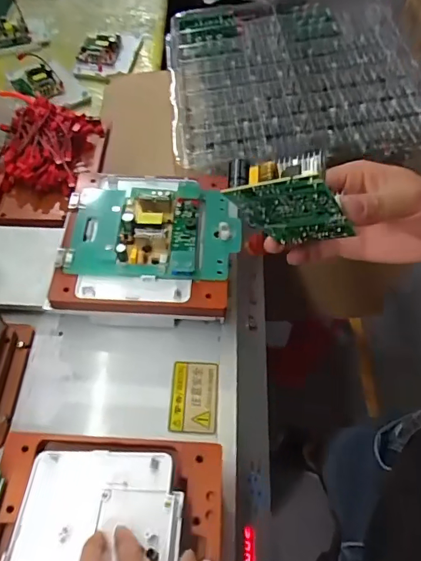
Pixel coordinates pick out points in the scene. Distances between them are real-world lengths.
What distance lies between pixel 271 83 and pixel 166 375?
0.49 metres

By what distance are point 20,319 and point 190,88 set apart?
462mm

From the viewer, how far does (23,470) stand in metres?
0.41

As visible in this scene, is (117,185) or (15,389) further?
(117,185)

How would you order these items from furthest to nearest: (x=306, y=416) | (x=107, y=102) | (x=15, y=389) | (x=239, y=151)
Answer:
(x=306, y=416) > (x=107, y=102) > (x=239, y=151) > (x=15, y=389)

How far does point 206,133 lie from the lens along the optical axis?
694mm

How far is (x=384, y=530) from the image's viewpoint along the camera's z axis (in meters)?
0.39

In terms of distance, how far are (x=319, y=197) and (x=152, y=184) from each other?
1.159ft

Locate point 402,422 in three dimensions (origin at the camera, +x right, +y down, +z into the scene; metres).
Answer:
(0.238, 0.176, 0.586)

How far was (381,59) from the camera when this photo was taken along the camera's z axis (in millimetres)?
744

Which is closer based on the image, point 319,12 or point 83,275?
point 83,275

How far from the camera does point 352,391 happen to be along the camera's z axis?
140.6cm

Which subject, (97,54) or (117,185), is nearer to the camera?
(117,185)

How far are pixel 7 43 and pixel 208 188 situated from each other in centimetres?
82.7

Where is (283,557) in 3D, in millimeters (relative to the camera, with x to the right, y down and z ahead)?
(184, 701, 1185)

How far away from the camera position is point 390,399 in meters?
1.40

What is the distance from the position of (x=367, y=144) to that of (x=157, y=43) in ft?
2.43

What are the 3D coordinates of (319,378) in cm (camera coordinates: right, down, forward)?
(32.7, 29.5, 140.9)

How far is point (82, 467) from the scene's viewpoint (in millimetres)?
400

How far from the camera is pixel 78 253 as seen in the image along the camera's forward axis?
21.05 inches

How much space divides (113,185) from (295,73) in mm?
370

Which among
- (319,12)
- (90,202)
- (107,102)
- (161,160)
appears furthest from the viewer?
(161,160)

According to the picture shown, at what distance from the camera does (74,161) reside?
70.1 centimetres
